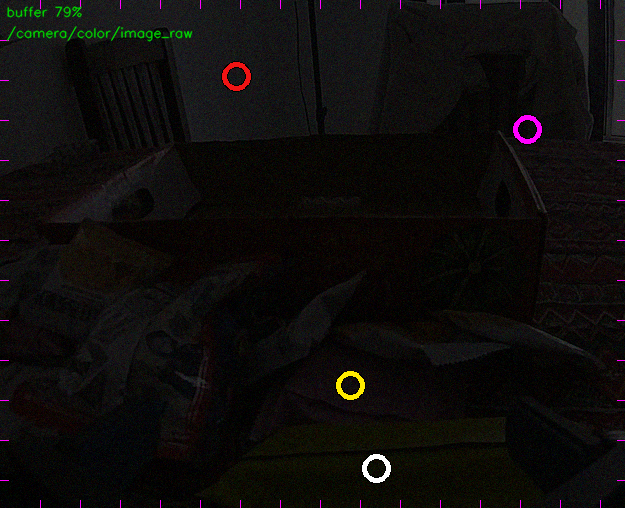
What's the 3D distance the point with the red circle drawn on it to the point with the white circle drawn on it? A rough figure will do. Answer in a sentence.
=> Straight-line distance, the point with the red circle drawn on it to the point with the white circle drawn on it: 181 cm.
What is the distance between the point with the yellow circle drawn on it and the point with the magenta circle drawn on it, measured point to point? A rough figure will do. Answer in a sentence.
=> distance from the point with the yellow circle drawn on it to the point with the magenta circle drawn on it is roughly 114 cm
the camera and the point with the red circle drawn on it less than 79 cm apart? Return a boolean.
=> false
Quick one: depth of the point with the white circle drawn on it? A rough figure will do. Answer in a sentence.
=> The distance between the lens and the point with the white circle drawn on it is 16 cm.
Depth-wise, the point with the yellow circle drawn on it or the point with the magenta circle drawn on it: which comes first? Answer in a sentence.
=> In the comparison between the point with the yellow circle drawn on it and the point with the magenta circle drawn on it, the closer to the camera is the point with the yellow circle drawn on it.
